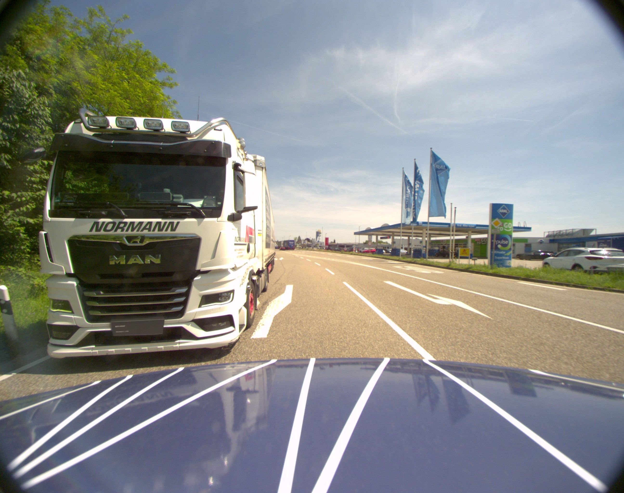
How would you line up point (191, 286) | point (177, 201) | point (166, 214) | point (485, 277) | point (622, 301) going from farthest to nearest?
point (485, 277) > point (622, 301) > point (177, 201) > point (191, 286) > point (166, 214)

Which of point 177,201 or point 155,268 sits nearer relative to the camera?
point 155,268

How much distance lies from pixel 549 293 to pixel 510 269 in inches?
174

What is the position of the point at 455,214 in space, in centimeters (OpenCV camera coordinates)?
(1046, -255, 1606)

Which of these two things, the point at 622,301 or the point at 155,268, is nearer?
the point at 155,268

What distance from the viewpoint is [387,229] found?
44.0m

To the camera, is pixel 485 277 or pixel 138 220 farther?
pixel 485 277

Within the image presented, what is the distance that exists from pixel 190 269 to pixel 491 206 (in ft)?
49.7

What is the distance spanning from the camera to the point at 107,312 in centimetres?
294

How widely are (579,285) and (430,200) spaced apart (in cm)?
1228

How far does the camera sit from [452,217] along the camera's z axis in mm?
16440

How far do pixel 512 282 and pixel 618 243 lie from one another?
8.56 meters

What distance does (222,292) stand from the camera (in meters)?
3.06

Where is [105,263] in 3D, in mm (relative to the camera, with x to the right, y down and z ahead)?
(-2658, 188, 2809)

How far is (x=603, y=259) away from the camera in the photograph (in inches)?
425

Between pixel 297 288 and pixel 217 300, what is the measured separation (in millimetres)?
6021

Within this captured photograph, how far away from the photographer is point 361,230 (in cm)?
5324

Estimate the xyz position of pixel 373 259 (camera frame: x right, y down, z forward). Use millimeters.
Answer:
(7159, 1204, 25961)

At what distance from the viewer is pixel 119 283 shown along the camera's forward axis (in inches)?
110

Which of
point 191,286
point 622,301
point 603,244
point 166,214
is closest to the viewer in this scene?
point 166,214

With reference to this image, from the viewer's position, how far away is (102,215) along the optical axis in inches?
115

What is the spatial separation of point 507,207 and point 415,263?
7.44 metres

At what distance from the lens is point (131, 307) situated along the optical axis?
2.88 metres
